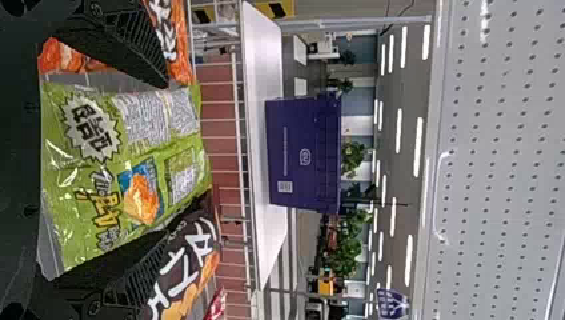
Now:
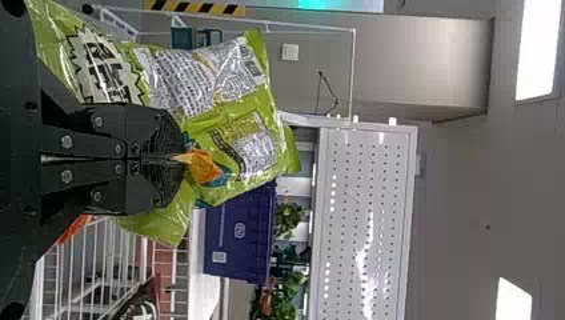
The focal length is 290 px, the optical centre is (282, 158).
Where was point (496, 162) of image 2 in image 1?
out of view
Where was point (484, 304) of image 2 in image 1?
out of view
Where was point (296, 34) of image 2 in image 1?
out of view
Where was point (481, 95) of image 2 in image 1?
out of view
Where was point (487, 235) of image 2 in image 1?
out of view
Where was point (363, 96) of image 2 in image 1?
out of view
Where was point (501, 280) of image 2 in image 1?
out of view
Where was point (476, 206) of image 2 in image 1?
out of view
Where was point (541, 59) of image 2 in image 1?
out of view
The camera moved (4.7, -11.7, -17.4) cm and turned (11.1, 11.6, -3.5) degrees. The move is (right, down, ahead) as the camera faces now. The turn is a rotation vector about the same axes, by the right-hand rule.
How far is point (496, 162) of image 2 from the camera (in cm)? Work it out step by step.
Match in image 1: out of view, so can't triangulate
Depth: about 203.4 cm
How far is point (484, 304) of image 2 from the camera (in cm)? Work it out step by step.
Match in image 1: out of view, so can't triangulate
Depth: about 204.5 cm
